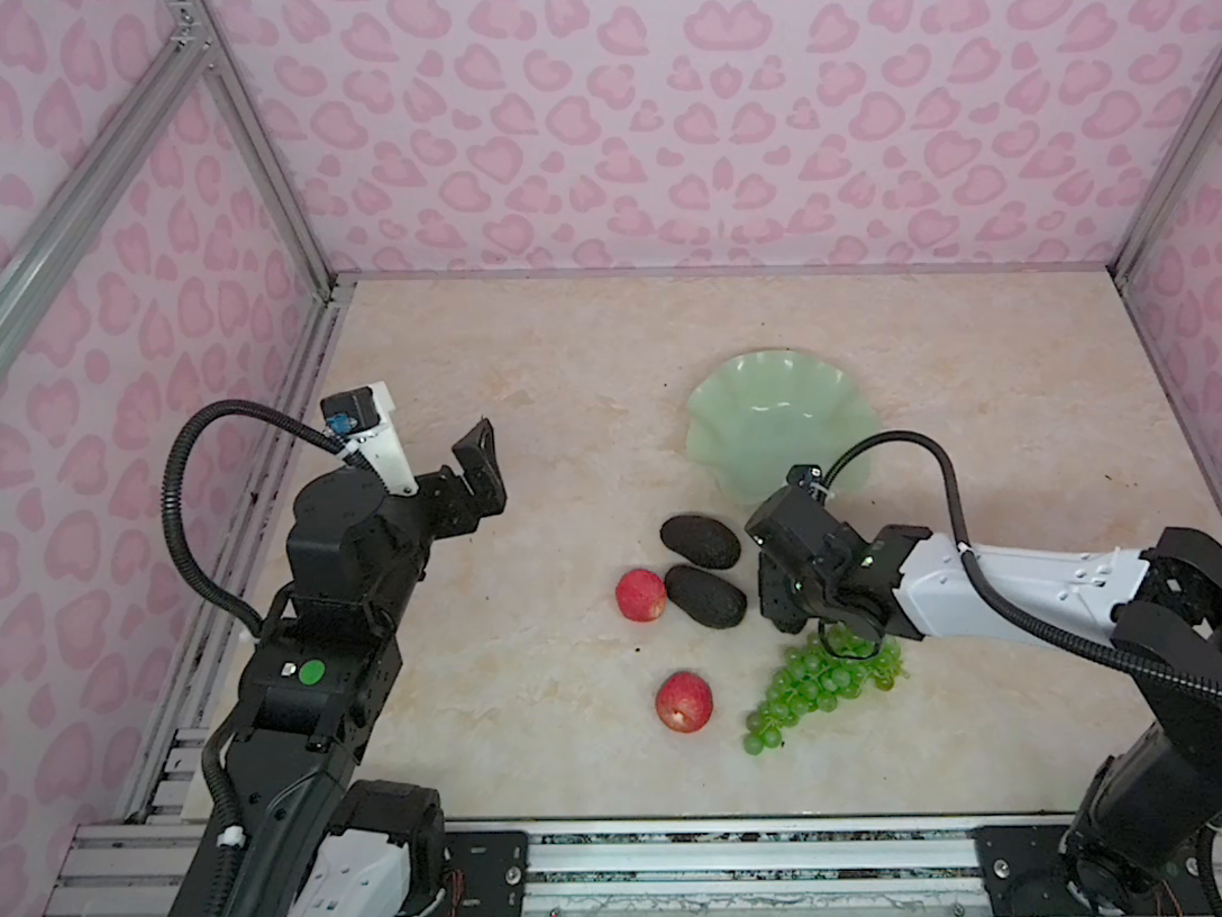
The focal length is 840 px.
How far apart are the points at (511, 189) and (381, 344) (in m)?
0.28
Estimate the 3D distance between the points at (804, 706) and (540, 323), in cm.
61.6
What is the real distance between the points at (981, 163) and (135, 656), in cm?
115.0
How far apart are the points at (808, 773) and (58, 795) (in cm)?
68.6
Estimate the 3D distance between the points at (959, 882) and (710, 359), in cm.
63.5
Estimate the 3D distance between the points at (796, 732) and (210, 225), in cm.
87.8
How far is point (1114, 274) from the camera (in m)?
1.24
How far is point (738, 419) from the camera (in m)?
1.05
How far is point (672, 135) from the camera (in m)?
1.10
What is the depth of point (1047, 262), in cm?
126.2
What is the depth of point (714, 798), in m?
0.80
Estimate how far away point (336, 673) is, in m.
0.52
